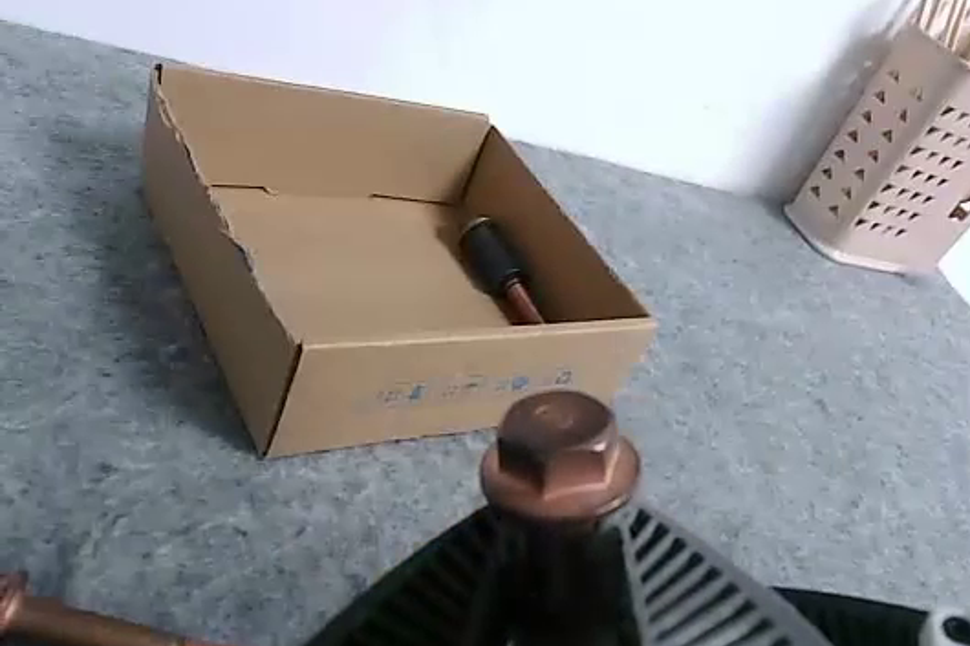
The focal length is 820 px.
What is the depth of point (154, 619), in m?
0.212
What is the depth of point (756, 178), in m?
0.641
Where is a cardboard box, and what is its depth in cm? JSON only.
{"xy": [421, 381], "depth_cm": 27.3}
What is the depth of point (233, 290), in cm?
26.0
